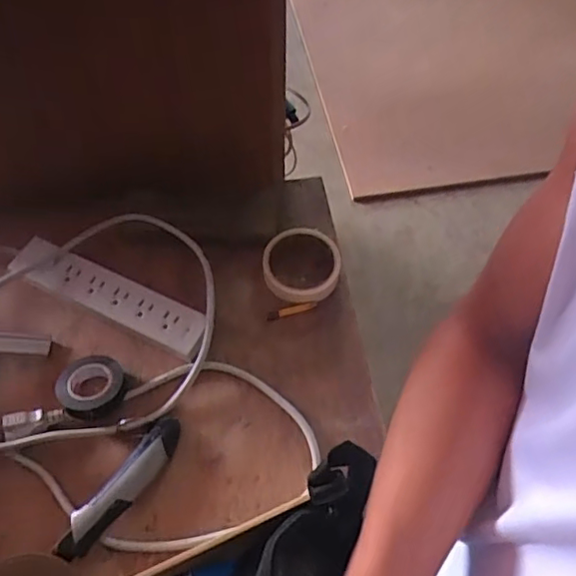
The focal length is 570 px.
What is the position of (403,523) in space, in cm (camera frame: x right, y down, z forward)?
(7.0, 14.2, 34.7)

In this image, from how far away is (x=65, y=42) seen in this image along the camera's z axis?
0.51 metres

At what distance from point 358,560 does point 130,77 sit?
0.54 metres

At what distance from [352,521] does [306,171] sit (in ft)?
4.96

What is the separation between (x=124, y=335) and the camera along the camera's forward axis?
612mm

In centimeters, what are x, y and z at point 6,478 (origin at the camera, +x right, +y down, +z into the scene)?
(-26.4, 17.9, 54.7)

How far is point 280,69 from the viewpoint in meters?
0.78

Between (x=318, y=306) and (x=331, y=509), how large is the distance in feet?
0.79

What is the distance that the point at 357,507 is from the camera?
477mm

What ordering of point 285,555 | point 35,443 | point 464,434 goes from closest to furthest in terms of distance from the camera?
1. point 464,434
2. point 285,555
3. point 35,443

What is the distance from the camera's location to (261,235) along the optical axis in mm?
670

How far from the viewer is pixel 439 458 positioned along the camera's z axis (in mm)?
364

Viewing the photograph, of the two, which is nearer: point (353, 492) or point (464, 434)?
point (464, 434)

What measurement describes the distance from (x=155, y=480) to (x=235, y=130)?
0.53 metres

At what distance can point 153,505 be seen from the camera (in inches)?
21.28

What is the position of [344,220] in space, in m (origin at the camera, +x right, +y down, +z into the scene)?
(0.179, -0.214, 1.772)

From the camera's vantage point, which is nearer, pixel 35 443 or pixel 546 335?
pixel 546 335

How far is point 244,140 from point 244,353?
41.4cm

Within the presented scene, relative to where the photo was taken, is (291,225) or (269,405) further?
(291,225)

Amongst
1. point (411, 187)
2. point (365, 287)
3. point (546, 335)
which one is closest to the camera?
point (546, 335)

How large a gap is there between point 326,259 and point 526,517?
16.18 inches

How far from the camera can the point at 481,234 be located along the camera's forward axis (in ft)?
5.68

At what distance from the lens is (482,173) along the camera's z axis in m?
2.16
